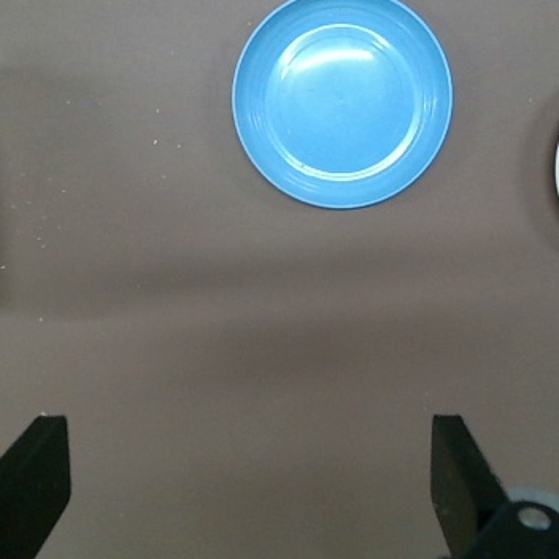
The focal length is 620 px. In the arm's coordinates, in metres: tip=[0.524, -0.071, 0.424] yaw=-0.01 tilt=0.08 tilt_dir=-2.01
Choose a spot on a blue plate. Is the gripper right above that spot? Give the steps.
Blue plate: pixel (343, 78)
Spot straight below the gripper: (295, 189)
Offset right in the picture ≈ 0.045 m
Offset up in the picture ≈ 0.101 m
Picture right, in the arm's axes = (cos(yaw), sin(yaw)) = (cos(-0.01), sin(-0.01)) = (1.000, -0.010)
Picture up, in the arm's axes = (-sin(yaw), cos(yaw)) = (0.010, 1.000)
Move = offset right · picture right + offset up · picture up = 0.045 · (1.000, -0.010) + 0.101 · (0.010, 1.000) = (0.046, 0.101) m
Target = tip + move = (0.524, -0.071) + (0.046, 0.101) = (0.570, 0.030) m
Length of the move = √(0.046² + 0.101²) = 0.111 m
Lined up (within 0.02 m)? 0.111 ≥ 0.02, so no
